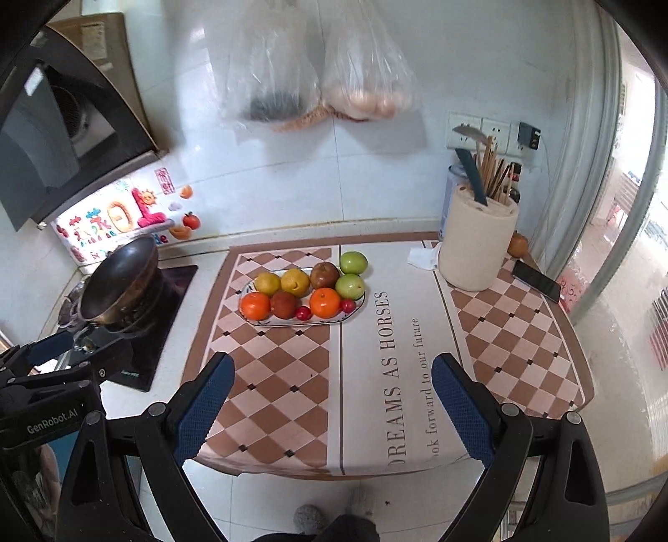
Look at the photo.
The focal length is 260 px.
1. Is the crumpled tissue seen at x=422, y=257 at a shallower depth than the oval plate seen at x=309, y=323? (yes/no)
No.
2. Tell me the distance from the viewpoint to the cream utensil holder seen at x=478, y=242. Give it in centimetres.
I'd say 44.4 cm.
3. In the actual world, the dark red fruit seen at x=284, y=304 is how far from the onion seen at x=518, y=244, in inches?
They're about 24.4 in apart.
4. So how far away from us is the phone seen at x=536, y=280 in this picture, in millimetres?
517 mm, roughly.
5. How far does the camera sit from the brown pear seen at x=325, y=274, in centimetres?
53.1 cm from the camera.
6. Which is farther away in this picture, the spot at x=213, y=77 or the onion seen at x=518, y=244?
I think the onion seen at x=518, y=244.
